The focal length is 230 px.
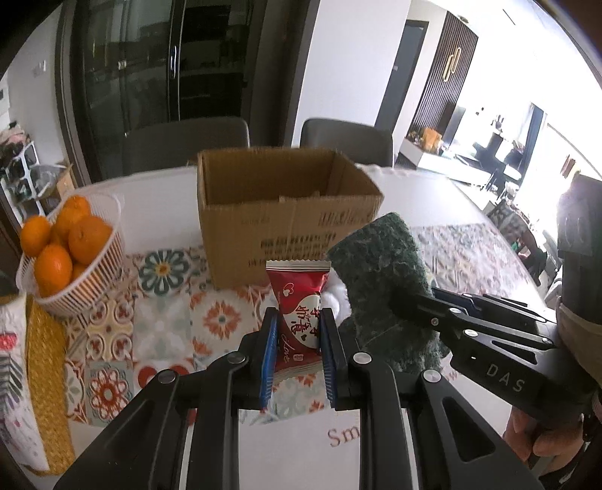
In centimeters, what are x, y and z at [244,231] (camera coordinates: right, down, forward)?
(-6.1, -2.8, 25.5)

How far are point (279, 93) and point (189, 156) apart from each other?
1156 mm

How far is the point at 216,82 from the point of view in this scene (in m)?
2.215

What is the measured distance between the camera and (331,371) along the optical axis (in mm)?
77

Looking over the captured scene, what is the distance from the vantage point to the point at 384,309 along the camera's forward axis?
0.481ft

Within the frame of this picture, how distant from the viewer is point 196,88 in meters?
2.182

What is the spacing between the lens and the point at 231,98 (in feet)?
8.055

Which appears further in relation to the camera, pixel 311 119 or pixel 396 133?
pixel 396 133

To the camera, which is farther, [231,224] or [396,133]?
[396,133]

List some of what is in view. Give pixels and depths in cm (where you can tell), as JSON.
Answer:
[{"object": "red snack packet", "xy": [299, 313], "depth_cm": 11.2}, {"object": "patterned tablecloth", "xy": [158, 324], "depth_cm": 27.7}, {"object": "woven yellow mat", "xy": [45, 376]}]

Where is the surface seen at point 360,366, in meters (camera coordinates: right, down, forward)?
(0.022, 0.039, 0.074)

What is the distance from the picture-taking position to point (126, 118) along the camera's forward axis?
96.4 cm

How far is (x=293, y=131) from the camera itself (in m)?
1.336

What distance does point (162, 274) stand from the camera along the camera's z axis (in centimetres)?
32.9

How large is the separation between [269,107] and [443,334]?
1.693 metres

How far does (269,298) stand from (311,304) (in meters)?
0.233

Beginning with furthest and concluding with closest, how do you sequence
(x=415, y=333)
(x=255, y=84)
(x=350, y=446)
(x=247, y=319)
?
(x=255, y=84)
(x=247, y=319)
(x=350, y=446)
(x=415, y=333)
